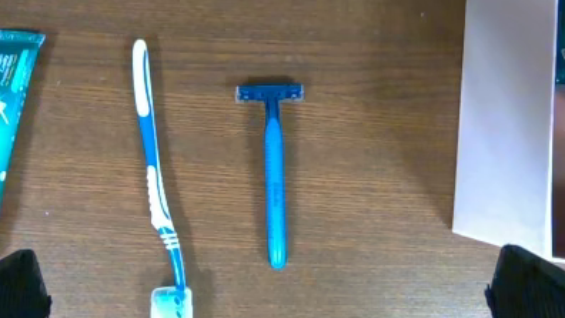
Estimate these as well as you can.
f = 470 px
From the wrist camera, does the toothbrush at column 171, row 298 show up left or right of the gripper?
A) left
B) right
A)
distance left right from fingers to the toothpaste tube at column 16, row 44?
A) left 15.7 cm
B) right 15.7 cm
A)
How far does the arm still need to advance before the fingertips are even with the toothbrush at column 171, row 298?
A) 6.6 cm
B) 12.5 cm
B)
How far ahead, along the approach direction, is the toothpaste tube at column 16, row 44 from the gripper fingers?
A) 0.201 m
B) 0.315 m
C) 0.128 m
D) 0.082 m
A)
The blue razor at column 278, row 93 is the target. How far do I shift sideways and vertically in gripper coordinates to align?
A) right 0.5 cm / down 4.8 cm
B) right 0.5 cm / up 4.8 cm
A)
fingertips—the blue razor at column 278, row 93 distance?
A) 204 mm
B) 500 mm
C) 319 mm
A)
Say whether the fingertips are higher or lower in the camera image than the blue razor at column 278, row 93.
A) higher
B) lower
B)
